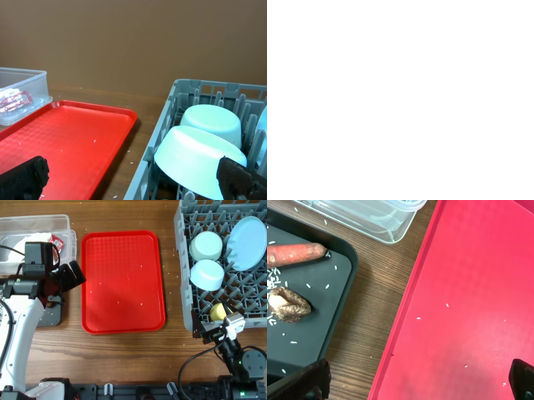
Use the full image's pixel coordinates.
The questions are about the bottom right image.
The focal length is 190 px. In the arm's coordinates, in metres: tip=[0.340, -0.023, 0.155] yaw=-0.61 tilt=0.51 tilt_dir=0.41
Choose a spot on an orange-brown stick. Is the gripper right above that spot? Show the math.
Orange-brown stick: pixel (280, 254)
Spot straight below the gripper: (386, 324)
Offset right in the image ≈ -0.115 m
Offset up in the image ≈ 0.081 m
Image right, in the arm's axes = (cos(yaw), sin(yaw)) = (cos(-0.61), sin(-0.61)) = (0.820, -0.573)
Image up, in the arm's axes = (-sin(yaw), cos(yaw)) = (0.573, 0.820)
Move = offset right × image right + offset up × image up = -0.115 × (0.820, -0.573) + 0.081 × (0.573, 0.820) = (-0.048, 0.132) m
Goal = tip + move = (0.340, -0.023) + (-0.048, 0.132) = (0.292, 0.109) m
Length of the move = √((-0.048)² + 0.132²) = 0.140 m
Lined up (within 0.02 m)? 0.140 ≥ 0.02, so no
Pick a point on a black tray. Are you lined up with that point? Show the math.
Black tray: pixel (324, 319)
Spot straight below the gripper: (386, 324)
Offset right in the image ≈ -0.078 m
Offset up in the image ≈ 0.008 m
Image right, in the arm's axes = (cos(yaw), sin(yaw)) = (cos(-0.61), sin(-0.61)) = (0.820, -0.573)
Image up, in the arm's axes = (-sin(yaw), cos(yaw)) = (0.573, 0.820)
Move = offset right × image right + offset up × image up = -0.078 × (0.820, -0.573) + 0.008 × (0.573, 0.820) = (-0.059, 0.051) m
Goal = tip + move = (0.340, -0.023) + (-0.059, 0.051) = (0.281, 0.028) m
Length of the move = √((-0.059)² + 0.051²) = 0.078 m
Lined up (within 0.02 m)? 0.078 ≥ 0.02, so no
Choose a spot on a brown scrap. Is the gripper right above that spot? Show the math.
Brown scrap: pixel (289, 304)
Spot straight below the gripper: (386, 324)
Offset right in the image ≈ -0.104 m
Offset up in the image ≈ 0.029 m
Image right, in the arm's axes = (cos(yaw), sin(yaw)) = (cos(-0.61), sin(-0.61)) = (0.820, -0.573)
Image up, in the arm's axes = (-sin(yaw), cos(yaw)) = (0.573, 0.820)
Move = offset right × image right + offset up × image up = -0.104 × (0.820, -0.573) + 0.029 × (0.573, 0.820) = (-0.069, 0.083) m
Goal = tip + move = (0.340, -0.023) + (-0.069, 0.083) = (0.271, 0.060) m
Length of the move = √((-0.069)² + 0.083²) = 0.108 m
Lined up (within 0.02 m)? 0.108 ≥ 0.02, so no
